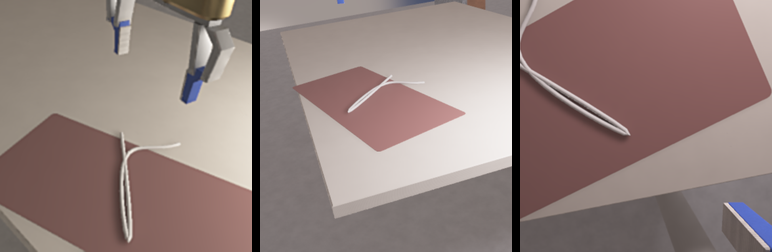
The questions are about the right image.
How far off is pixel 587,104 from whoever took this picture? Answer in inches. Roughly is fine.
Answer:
15 inches
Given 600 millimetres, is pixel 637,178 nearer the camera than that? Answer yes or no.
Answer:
yes
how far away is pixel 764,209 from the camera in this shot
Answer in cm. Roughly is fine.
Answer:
121 centimetres
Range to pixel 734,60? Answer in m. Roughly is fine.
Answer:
0.39 metres
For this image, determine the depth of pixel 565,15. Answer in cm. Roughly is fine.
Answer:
35 centimetres
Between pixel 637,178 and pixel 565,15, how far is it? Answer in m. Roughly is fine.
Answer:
0.26 metres
